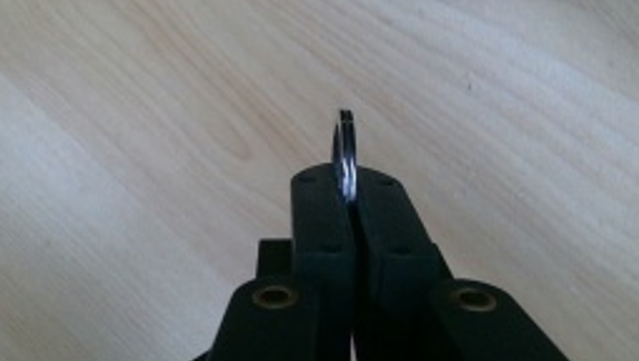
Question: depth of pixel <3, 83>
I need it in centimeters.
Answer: Depth: 22.3 cm.

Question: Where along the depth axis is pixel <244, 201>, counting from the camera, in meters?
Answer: Maybe 0.219 m.

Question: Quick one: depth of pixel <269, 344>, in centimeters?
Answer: About 6.4 cm.

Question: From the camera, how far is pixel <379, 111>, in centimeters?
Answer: Pixel <379, 111> sits about 22.0 cm away.

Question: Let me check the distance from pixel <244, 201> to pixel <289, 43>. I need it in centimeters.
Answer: It's about 6.7 cm.

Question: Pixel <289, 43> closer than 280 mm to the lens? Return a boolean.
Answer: True

